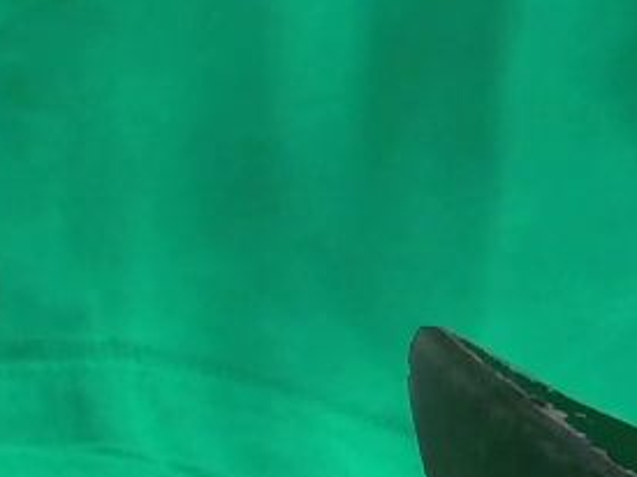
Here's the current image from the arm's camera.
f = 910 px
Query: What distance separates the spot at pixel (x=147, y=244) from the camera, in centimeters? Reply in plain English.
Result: It's about 18.0 cm away.
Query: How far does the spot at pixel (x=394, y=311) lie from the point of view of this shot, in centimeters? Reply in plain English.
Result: I'd estimate 18.4 cm.
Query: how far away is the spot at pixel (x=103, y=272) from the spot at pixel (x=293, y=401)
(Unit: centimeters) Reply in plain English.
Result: About 4.8 cm apart.
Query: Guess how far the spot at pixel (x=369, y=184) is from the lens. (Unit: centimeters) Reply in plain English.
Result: 17.6 cm.
